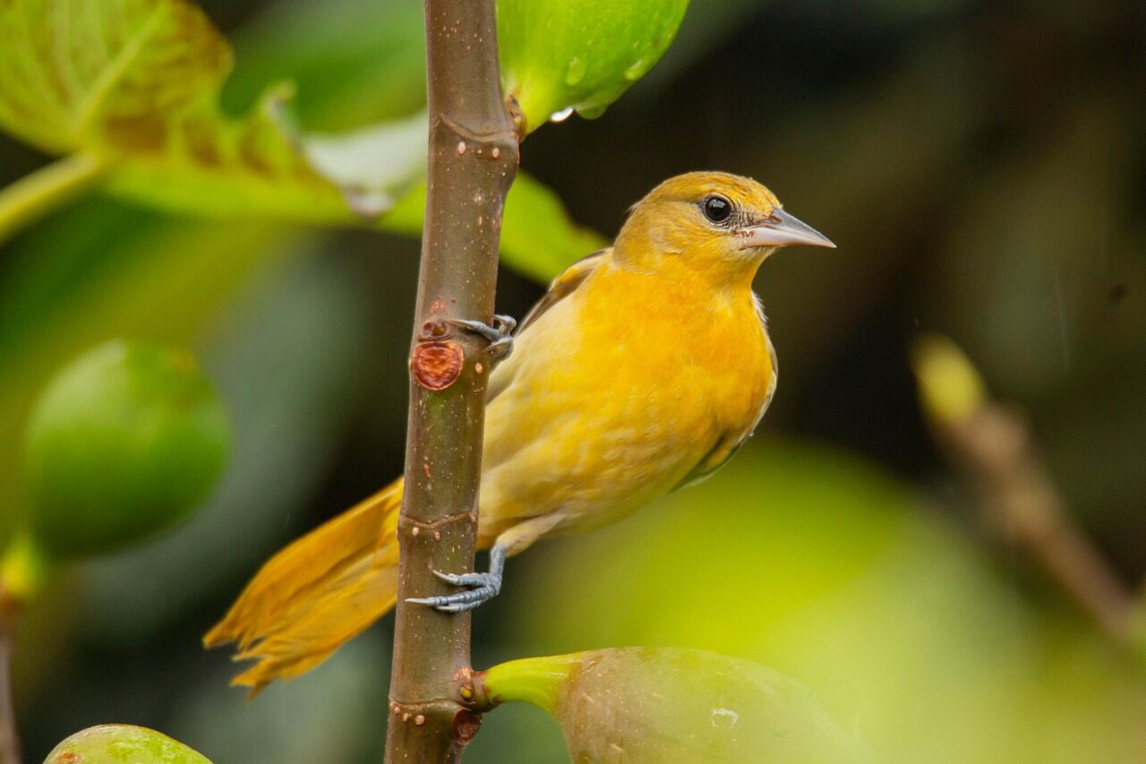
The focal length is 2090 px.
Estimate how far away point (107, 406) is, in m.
0.479
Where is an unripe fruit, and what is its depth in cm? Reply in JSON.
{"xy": [121, 449], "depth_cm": 47.8}
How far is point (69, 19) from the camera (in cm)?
53.4
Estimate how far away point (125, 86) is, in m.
0.546
